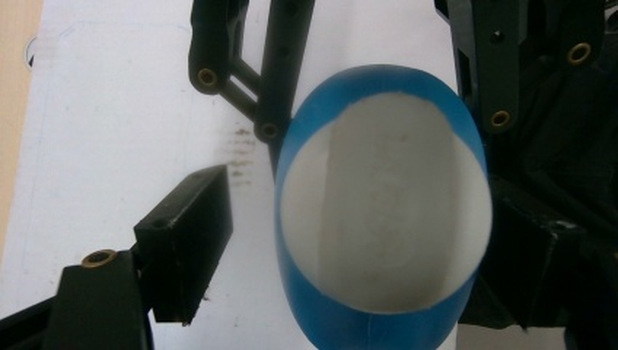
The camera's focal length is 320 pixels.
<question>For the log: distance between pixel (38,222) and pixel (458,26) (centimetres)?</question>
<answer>Close to 45.5 centimetres.</answer>
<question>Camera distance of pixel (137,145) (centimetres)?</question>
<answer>Pixel (137,145) sits about 35.4 centimetres away.</answer>
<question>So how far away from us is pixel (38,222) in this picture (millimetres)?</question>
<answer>Pixel (38,222) sits about 360 millimetres away.</answer>
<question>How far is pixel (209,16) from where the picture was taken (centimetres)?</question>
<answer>That's 7.6 centimetres.</answer>
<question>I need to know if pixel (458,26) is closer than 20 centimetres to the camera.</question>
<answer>Yep</answer>
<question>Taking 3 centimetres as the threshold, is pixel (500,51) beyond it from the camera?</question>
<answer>Yep</answer>
